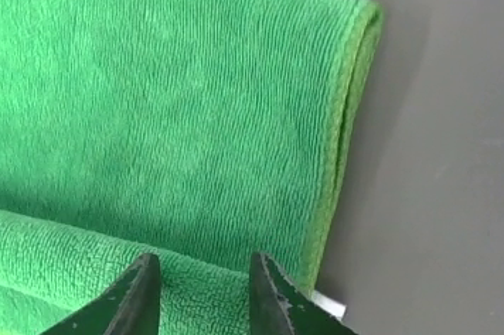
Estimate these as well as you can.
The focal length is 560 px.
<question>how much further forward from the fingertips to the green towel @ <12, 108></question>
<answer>Around 2.5in to go.</answer>
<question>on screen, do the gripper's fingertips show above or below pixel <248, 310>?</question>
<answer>In the image, the gripper's fingertips are above pixel <248, 310>.</answer>
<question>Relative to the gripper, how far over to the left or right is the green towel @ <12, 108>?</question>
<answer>My estimate is 2.6in left.</answer>
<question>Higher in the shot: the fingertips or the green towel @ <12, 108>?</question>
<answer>In the shot, the green towel @ <12, 108> appears higher than the fingertips.</answer>
